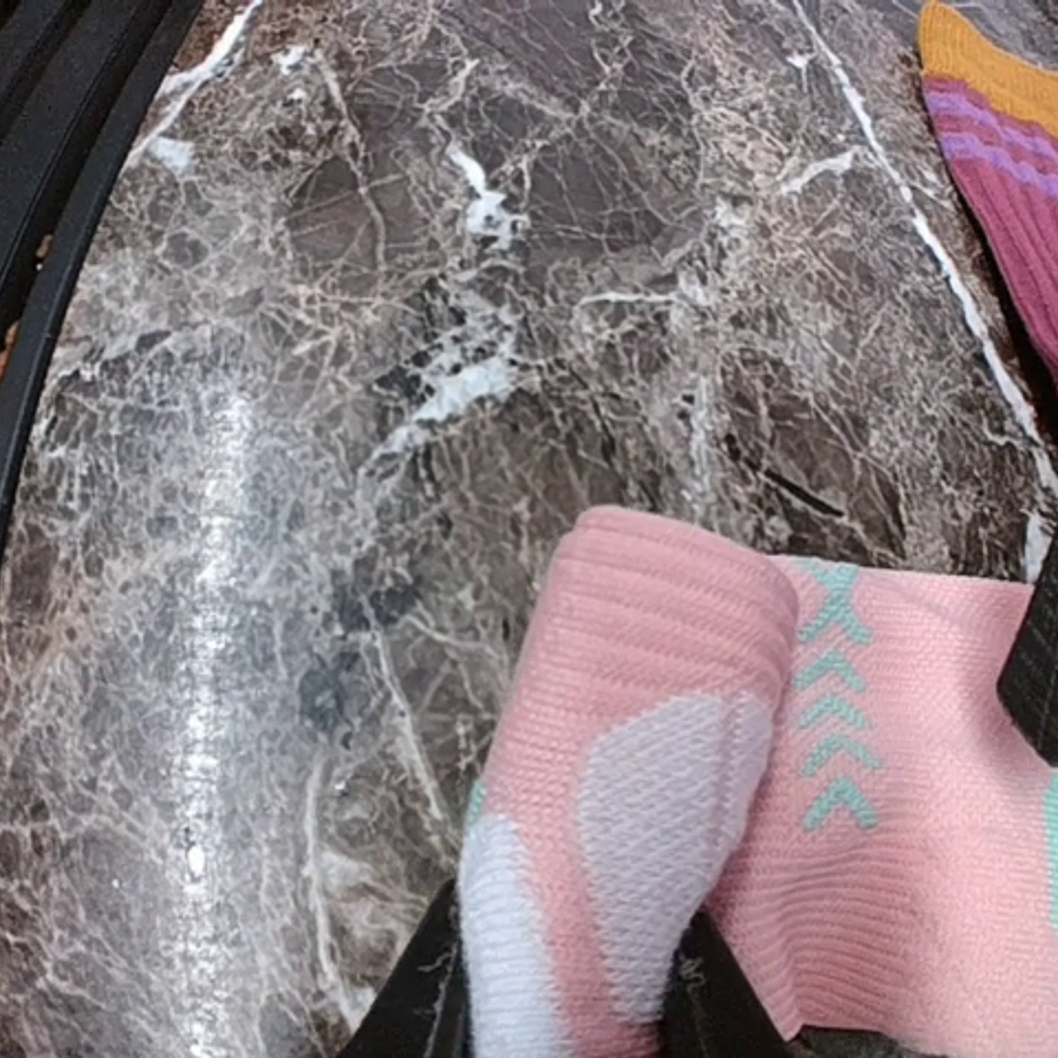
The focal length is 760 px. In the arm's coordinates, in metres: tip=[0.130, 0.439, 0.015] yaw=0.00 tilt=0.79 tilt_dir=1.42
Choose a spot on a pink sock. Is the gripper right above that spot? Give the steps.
Pink sock: pixel (873, 827)
Going straight down, the gripper lands at: (568, 912)
Offset right in the image ≈ 0.041 m
Offset up in the image ≈ 0.010 m
Image right, in the arm's axes = (cos(yaw), sin(yaw)) = (cos(0.00), sin(0.00)) = (1.000, 0.000)
Image up, in the arm's axes = (-sin(yaw), cos(yaw)) = (0.000, 1.000)
Move = offset right × image right + offset up × image up = 0.041 × (1.000, 0.000) + 0.010 × (0.000, 1.000) = (0.041, 0.010) m
New position = tip + move = (0.130, 0.439) + (0.041, 0.010) = (0.171, 0.449) m
Length of the move = √(0.041² + 0.010²) = 0.042 m
Lined up (within 0.02 m)? 0.042 ≥ 0.02, so no
